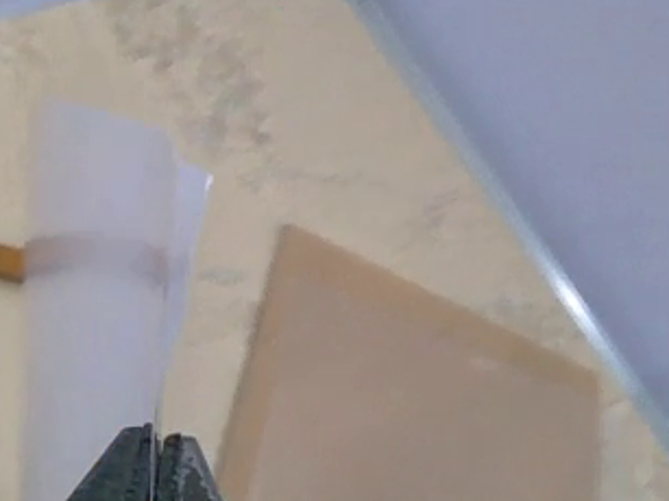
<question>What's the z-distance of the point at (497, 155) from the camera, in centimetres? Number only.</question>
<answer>90.8</answer>
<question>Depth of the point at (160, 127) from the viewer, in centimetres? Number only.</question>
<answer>72.0</answer>
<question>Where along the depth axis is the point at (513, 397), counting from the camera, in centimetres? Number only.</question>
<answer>76.3</answer>
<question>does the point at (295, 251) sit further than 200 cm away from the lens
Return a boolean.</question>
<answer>False</answer>
